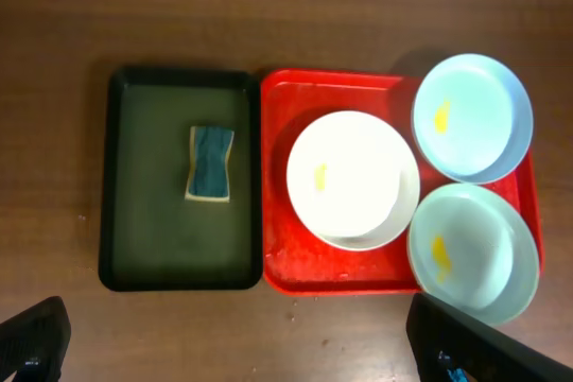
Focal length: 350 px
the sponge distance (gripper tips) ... 33 cm.
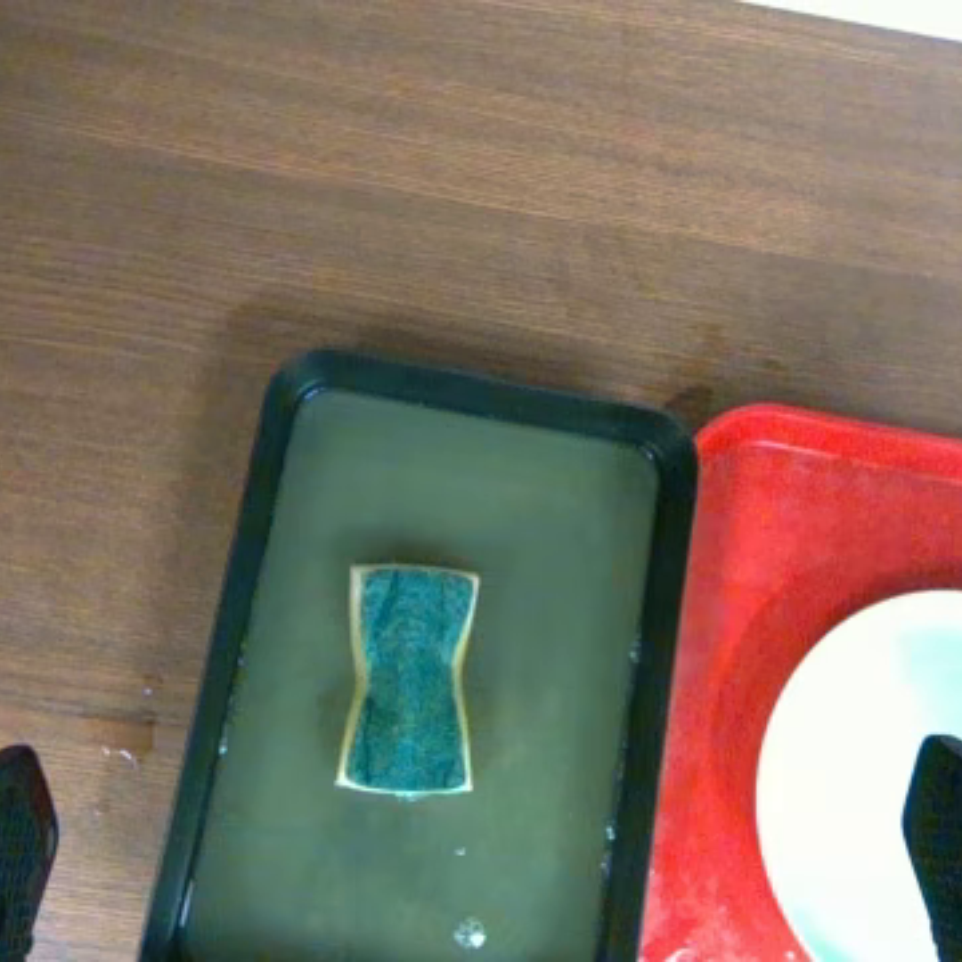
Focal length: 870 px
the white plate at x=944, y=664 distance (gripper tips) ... 38 cm.
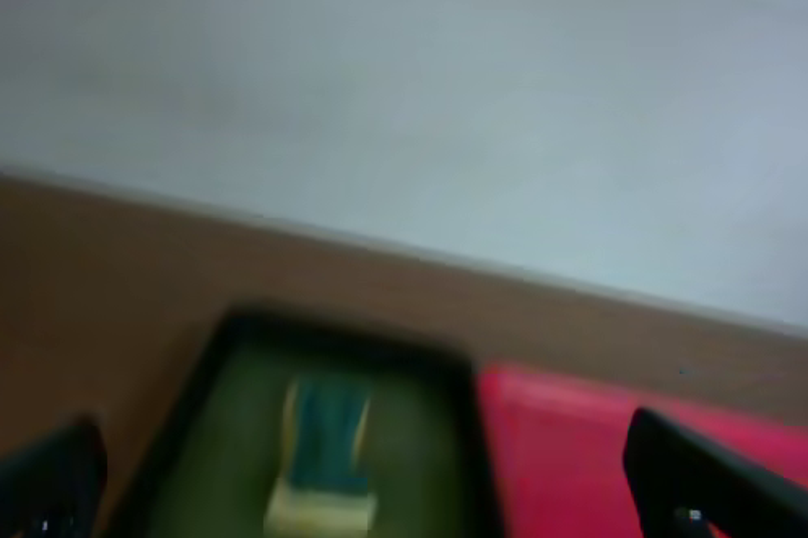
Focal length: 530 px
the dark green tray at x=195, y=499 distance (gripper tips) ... 23 cm.
